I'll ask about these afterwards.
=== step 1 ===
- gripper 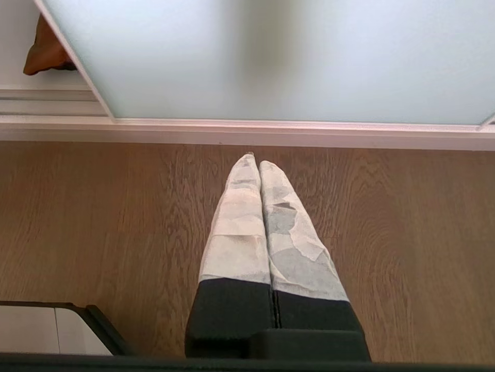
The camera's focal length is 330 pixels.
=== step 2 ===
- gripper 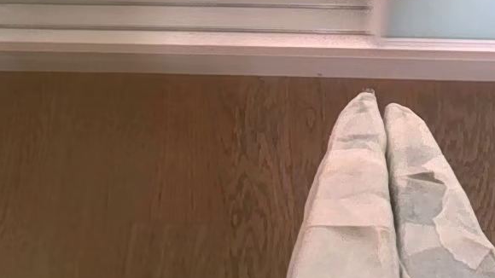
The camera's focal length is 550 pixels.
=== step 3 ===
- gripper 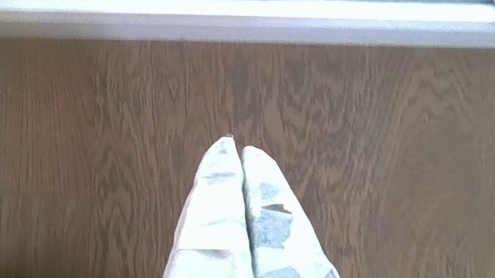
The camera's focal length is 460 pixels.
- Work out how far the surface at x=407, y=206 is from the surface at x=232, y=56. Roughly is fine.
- About 31 centimeters, straight-line.
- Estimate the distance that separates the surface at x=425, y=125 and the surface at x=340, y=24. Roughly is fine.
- The distance is about 18 centimeters.
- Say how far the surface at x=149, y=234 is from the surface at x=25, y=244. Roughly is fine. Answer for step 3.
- I'd say 17 centimeters.
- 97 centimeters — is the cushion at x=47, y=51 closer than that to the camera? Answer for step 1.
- yes
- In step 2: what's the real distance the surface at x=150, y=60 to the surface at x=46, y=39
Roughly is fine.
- About 14 centimeters.
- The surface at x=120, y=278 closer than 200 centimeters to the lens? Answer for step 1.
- yes
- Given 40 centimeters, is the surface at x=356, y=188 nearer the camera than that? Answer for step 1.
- no
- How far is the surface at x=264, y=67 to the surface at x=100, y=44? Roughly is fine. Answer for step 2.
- Looks like 23 centimeters.
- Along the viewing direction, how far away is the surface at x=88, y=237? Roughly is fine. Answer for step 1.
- 70 centimeters.
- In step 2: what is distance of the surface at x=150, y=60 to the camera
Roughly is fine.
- Depth: 81 centimeters.
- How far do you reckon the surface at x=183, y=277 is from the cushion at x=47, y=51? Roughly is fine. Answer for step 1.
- It's about 56 centimeters.
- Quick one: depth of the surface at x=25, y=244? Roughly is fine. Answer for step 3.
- It's 59 centimeters away.
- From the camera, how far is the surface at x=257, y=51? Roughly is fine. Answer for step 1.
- It's roughly 55 centimeters from the lens.
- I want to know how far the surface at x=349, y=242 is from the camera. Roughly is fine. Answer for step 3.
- About 63 centimeters.
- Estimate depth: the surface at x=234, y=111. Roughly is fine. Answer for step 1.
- Close to 71 centimeters.
